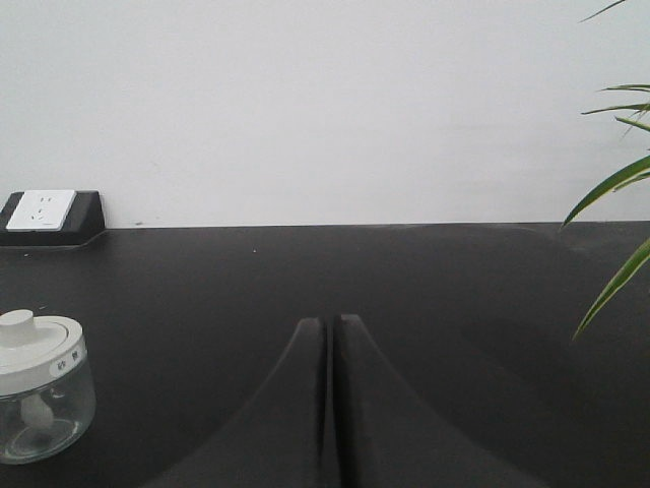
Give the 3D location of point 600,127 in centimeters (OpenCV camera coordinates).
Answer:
(44.5, -16.4, 83.4)

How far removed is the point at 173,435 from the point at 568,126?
0.749 meters

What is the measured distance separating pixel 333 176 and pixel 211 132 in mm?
214

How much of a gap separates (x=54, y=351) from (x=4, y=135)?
64.4 cm

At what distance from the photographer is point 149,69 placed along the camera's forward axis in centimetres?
80.3

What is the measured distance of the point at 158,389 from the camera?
0.442 meters

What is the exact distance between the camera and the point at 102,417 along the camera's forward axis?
0.410 meters

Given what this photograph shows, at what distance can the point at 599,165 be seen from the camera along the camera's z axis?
0.855 meters

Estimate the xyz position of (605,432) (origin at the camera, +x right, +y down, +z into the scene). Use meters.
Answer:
(0.207, 0.153, 0.381)

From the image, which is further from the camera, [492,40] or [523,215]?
[523,215]

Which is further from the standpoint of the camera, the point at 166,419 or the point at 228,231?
the point at 228,231

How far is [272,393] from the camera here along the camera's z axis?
8.5 cm

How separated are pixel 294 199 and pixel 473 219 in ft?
1.027

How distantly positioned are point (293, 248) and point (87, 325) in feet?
1.013

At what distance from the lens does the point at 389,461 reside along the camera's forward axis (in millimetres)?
66

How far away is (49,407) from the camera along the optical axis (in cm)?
35.2

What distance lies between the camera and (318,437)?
72 millimetres

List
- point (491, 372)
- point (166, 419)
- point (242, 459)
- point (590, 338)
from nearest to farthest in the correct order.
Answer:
point (242, 459)
point (166, 419)
point (491, 372)
point (590, 338)

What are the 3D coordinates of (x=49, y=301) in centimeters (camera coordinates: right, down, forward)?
(-33.6, 8.9, 61.4)

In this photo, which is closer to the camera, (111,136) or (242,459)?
(242,459)

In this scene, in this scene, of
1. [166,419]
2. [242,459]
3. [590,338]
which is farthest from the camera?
[590,338]

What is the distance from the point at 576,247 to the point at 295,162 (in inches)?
17.93

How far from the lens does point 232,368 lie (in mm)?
470
